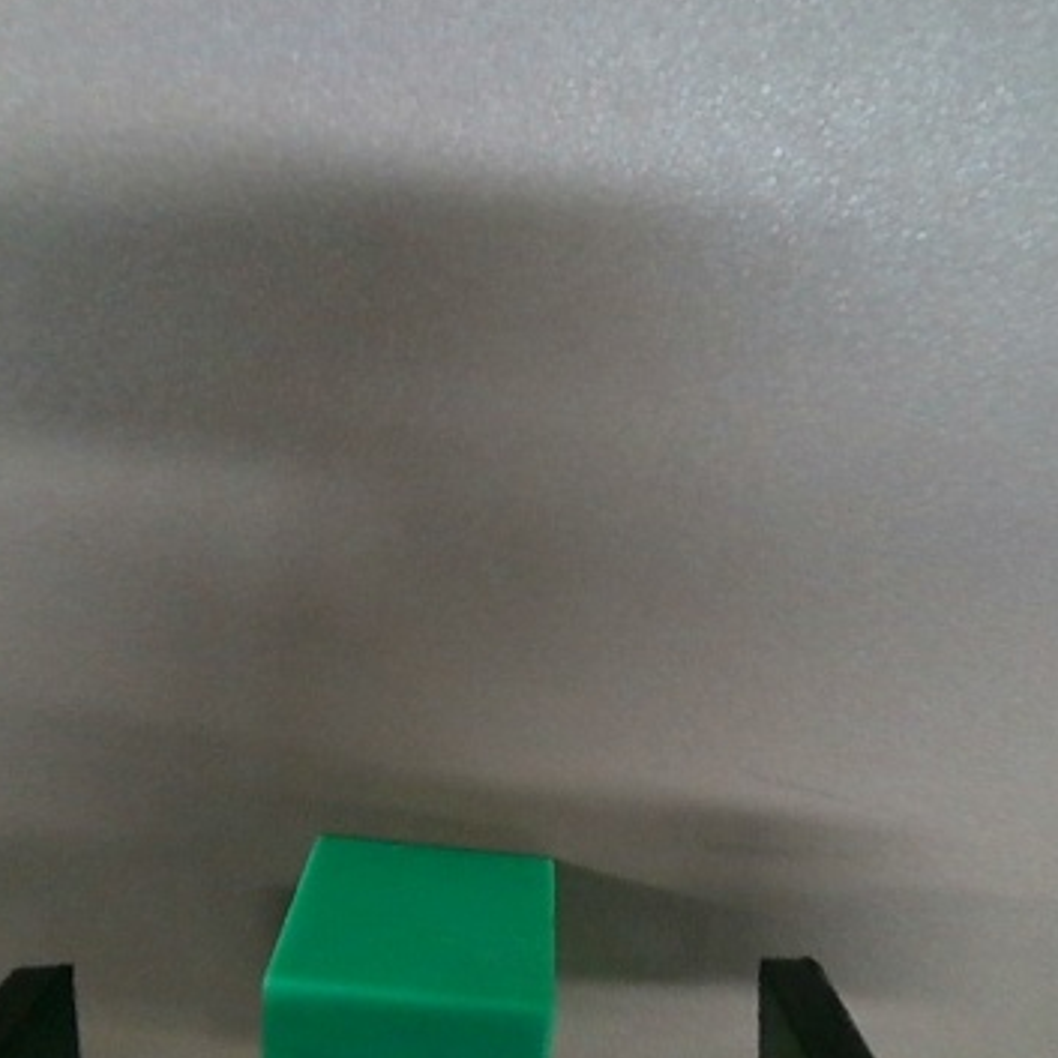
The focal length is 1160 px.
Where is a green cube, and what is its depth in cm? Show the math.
Location: (412, 972)
Endpoints: (264, 1020), (550, 1048)
Size in the image = √((550 - 264)² + (1048 - 1020)²) = 287 px
Real size ≈ 3.5 cm
Distance = focal length × real size / size in the image = 1160 × 3.5 / 287 = 14.1 cm
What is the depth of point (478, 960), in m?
0.146
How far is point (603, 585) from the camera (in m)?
0.157
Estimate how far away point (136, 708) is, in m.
0.166
